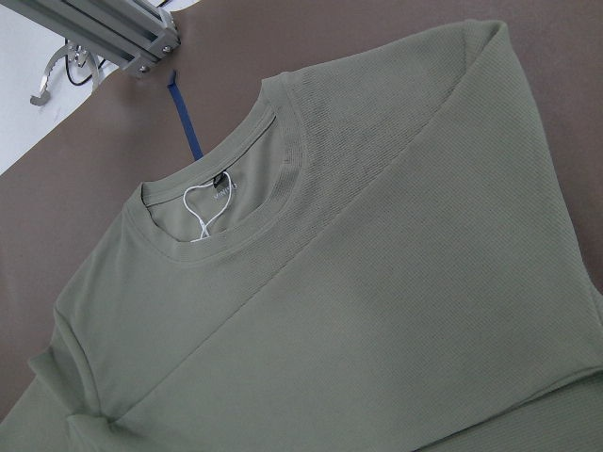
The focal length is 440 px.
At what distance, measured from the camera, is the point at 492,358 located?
284mm

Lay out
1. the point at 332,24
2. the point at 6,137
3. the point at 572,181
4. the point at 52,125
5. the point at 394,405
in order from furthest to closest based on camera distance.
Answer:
1. the point at 6,137
2. the point at 52,125
3. the point at 332,24
4. the point at 394,405
5. the point at 572,181

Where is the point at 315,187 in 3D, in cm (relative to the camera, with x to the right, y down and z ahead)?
(1.0, -3.0, 35.6)

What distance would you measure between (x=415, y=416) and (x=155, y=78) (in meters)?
0.392

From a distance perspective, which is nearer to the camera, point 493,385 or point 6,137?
point 493,385

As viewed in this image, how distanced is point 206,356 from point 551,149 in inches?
12.38

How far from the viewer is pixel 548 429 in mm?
269

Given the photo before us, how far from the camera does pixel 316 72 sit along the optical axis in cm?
36.6

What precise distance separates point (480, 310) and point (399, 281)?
0.058m

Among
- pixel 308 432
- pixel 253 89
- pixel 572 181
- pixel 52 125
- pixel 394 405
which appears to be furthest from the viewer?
pixel 52 125

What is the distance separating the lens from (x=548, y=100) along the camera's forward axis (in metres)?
0.291

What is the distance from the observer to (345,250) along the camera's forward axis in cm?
33.7

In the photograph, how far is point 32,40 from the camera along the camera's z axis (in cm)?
72.9

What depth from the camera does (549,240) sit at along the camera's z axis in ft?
0.912

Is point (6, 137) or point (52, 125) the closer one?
point (52, 125)

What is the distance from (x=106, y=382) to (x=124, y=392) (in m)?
0.026

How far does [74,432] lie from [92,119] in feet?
1.095

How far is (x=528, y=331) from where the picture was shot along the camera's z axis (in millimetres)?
277

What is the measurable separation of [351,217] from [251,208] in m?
0.094

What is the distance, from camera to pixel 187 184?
0.416 meters

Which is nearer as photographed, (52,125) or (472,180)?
(472,180)

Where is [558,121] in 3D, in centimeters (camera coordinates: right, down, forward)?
(16.9, -6.8, 28.7)

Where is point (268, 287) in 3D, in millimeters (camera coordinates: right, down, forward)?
(-28, 53, 364)
